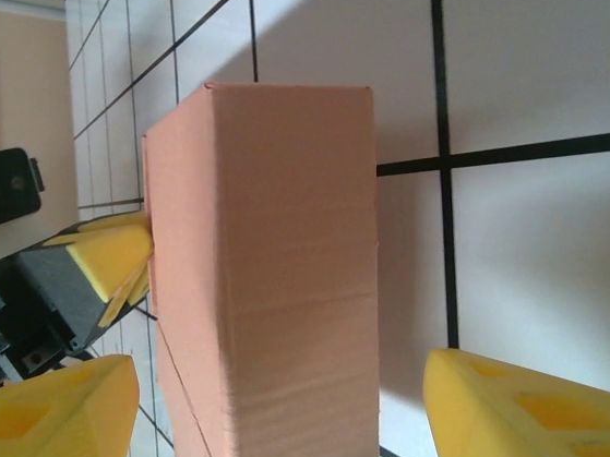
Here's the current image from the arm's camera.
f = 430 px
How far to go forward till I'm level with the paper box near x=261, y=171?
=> 14 mm
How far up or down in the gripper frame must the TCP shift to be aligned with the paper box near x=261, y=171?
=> up by 41 mm
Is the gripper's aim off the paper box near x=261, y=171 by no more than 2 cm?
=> nope
